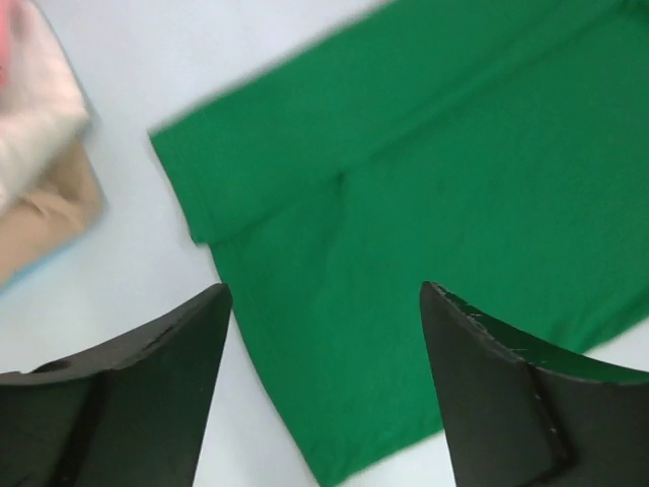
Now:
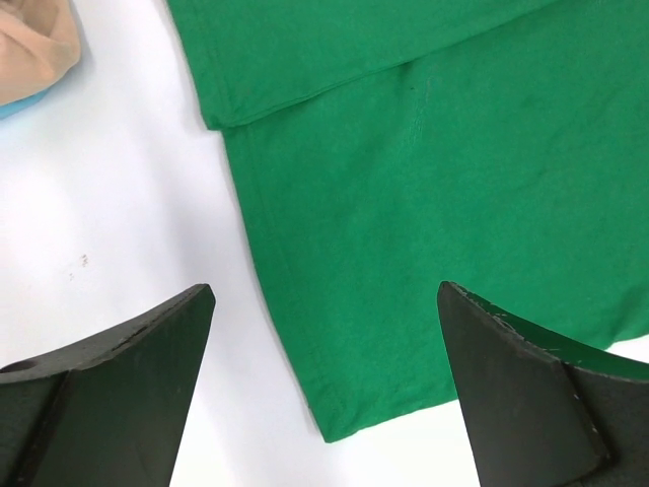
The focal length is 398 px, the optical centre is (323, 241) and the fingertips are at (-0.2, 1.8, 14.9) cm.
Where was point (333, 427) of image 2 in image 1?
[327, 476]
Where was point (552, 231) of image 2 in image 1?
[480, 283]
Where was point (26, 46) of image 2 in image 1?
[62, 212]
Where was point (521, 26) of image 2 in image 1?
[423, 132]
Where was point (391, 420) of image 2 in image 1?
[376, 462]
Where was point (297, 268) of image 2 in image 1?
[281, 345]
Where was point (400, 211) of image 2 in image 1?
[354, 285]
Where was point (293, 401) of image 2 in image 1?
[292, 460]
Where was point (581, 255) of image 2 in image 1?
[509, 298]
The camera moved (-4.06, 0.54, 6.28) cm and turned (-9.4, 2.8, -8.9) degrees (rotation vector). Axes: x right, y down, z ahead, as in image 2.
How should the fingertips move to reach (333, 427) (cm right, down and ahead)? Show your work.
Same point in image 1: (327, 476)
Lens distortion: small
Without the rotation = (327, 476) rotated by (9.4, -2.8, 8.9) degrees = (279, 392)
Parallax in x = 279 - 333 = -54 px
Pixels from centre = 279 - 323 = -44 px
Depth = (focal length · move right - pixels from centre · move ahead) / parallax = (398 · (-4.06) - (-44) · 6.28) / (-54) = (-1615.88 - (-276.32)) / (-54) = -1339.56 / (-54) = 24.8 cm
Right of the camera ≈ 0.7 cm
Down from the camera ≈ 11.8 cm
Offset = (right, down, depth) - fingertips = (0.7, 11.8, 24.8) - (-0.2, 1.8, 14.9) = (0.9, 10.0, 9.9) cm
Would closing now pinch that exact spot? no
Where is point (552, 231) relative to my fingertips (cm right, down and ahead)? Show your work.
Same point in image 1: (480, 283)
Lens distortion: small
Without the rotation = (480, 283) rotated by (9.4, -2.8, 8.9) degrees = (454, 239)
Parallax in x = 454 - 552 = -98 px
Pixels from centre = 454 - 323 = 131 px
Depth = (focal length · move right - pixels from centre · move ahead) / parallax = (398 · (-4.06) - 131 · 6.28) / (-98) = (-1615.88 - 822.68) / (-98) = -2438.56 / (-98) = 24.9 cm
Right of the camera ≈ 14.6 cm
Down from the camera ≈ -0.6 cm
Offset = (right, down, depth) - fingertips = (14.6, -0.6, 24.9) - (-0.2, 1.8, 14.9) = (14.8, -2.4, 10.0) cm
Would closing now pinch that exact spot? no
